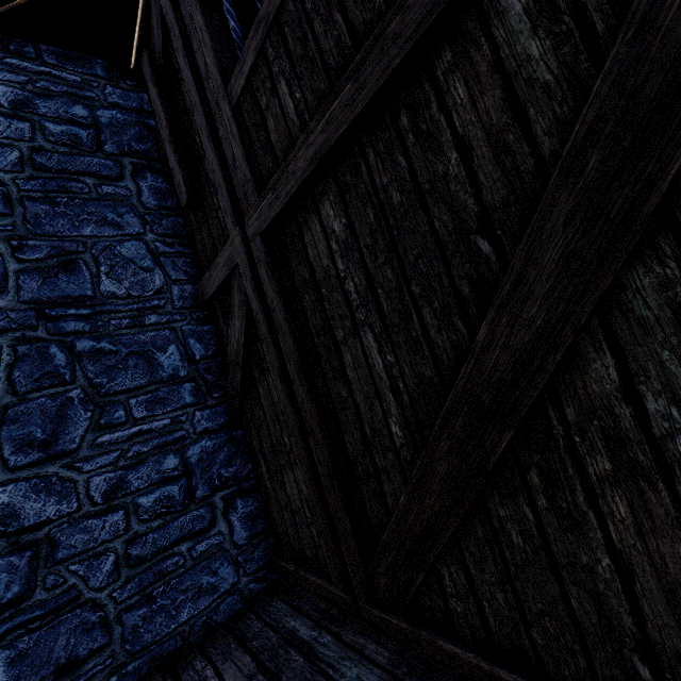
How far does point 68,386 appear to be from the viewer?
2.87m

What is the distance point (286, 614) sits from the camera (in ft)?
9.50

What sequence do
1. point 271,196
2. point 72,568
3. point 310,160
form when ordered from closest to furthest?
point 310,160 → point 271,196 → point 72,568

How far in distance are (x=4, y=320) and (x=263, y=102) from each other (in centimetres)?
266

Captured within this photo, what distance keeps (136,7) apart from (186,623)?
5892 millimetres

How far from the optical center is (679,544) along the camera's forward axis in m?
1.07

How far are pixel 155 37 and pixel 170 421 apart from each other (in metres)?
3.76

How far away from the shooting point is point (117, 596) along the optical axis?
106 inches

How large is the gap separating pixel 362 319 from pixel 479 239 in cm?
78

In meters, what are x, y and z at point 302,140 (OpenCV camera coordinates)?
(-0.22, -1.15, 1.96)

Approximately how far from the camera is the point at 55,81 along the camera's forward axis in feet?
11.4

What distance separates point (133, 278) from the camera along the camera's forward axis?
3400 mm

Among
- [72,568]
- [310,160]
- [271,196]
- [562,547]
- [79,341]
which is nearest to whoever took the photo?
[562,547]

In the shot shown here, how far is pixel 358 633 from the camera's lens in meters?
2.43

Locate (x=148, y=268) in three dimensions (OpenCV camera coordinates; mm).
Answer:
(-1980, -740, 3510)

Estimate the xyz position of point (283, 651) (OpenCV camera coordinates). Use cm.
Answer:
(-42, 227, 249)

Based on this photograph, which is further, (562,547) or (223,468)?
(223,468)

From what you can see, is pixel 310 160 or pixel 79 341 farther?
pixel 79 341

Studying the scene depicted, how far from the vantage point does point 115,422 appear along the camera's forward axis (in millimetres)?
2996

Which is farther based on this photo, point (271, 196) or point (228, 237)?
point (228, 237)

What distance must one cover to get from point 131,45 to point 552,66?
15.4ft

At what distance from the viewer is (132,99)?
12.8 ft

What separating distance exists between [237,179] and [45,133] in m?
2.30
